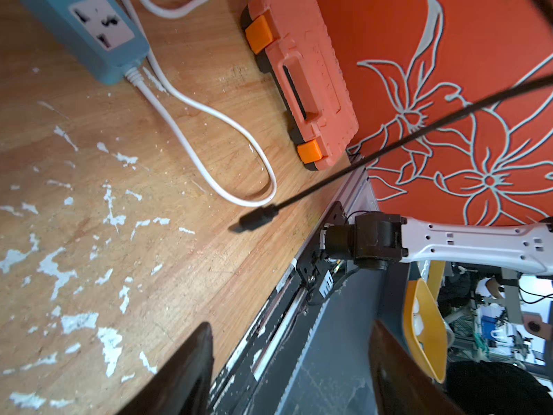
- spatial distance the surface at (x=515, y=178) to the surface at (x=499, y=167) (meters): 0.042
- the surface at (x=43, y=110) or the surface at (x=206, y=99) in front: surface at (x=43, y=110)
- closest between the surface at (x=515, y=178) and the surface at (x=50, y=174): surface at (x=50, y=174)
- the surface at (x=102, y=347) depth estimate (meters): 0.207
